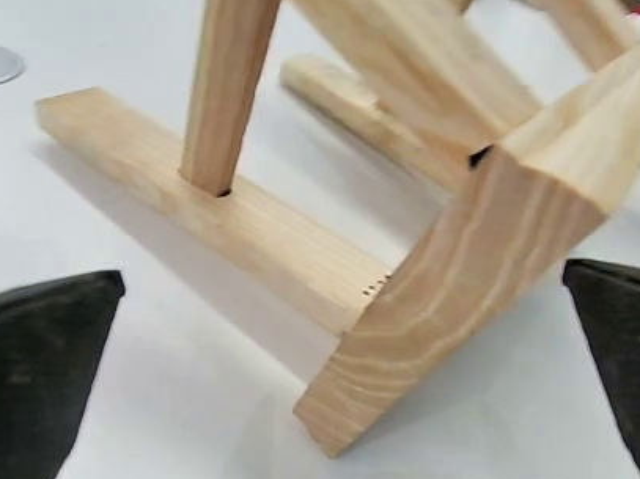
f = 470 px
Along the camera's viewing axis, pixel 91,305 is 3.4 inches out.
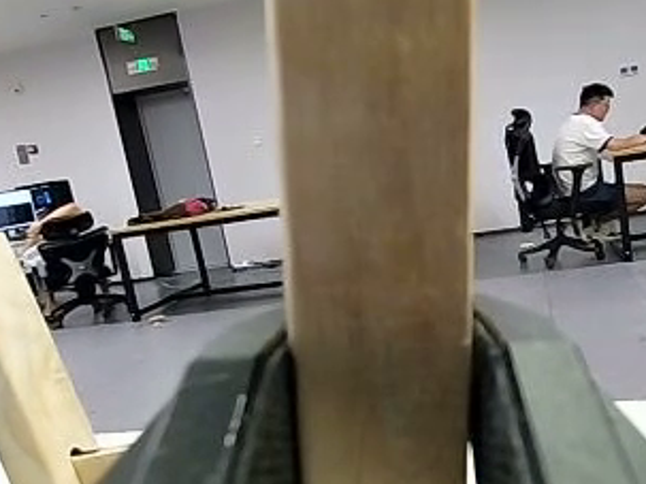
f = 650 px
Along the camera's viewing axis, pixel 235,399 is 2.9 inches out.
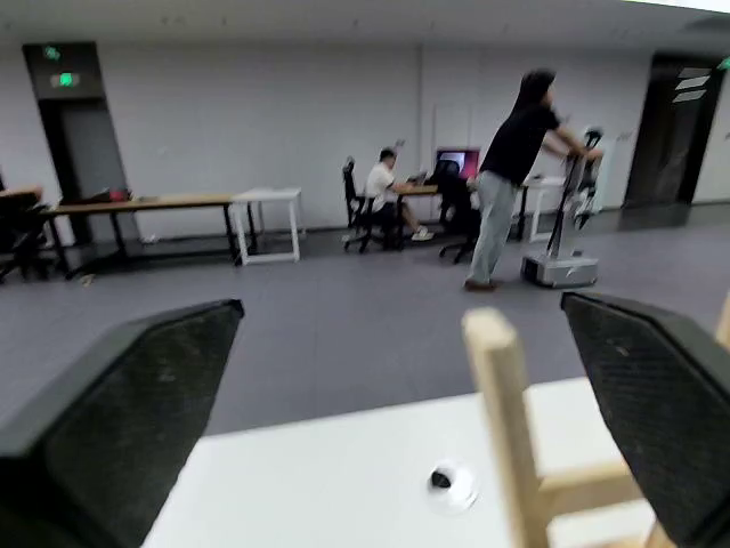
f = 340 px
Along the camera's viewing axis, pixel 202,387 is 3.1 inches out.
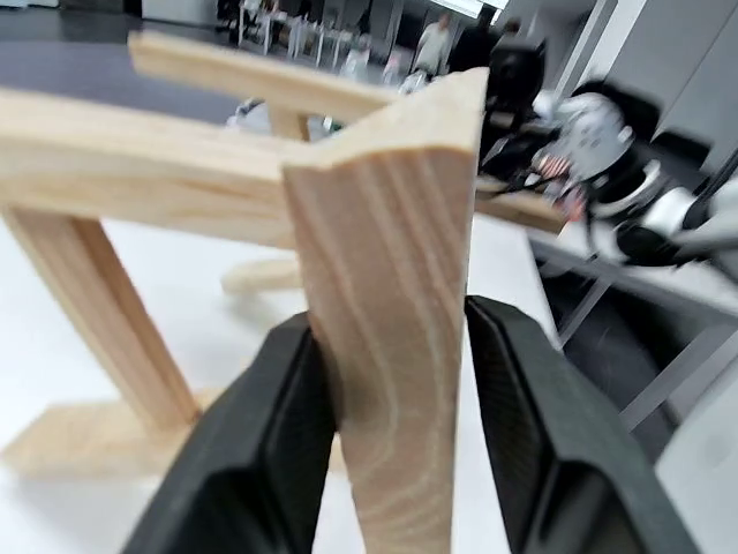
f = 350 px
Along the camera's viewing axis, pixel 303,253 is 2.6 inches out.
